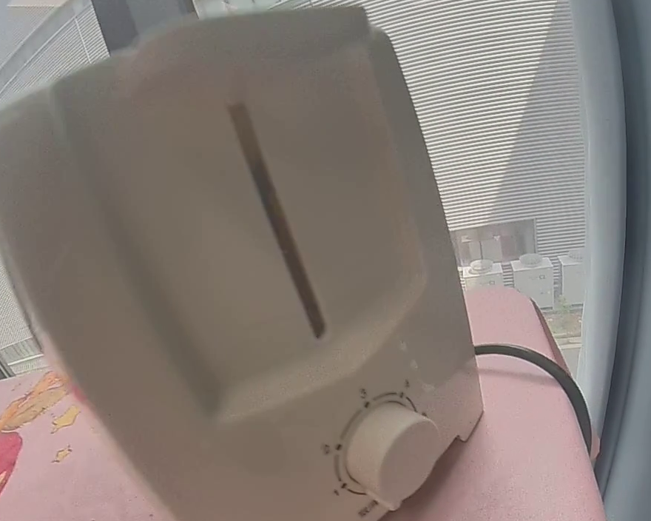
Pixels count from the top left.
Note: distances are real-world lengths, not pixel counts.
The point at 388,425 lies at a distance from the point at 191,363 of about 2.2 inches.
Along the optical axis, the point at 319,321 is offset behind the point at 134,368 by 1.4 inches.
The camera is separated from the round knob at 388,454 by 3.7 inches.
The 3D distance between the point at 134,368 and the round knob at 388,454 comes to 2.7 inches.
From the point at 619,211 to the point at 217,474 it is 16.1 inches.
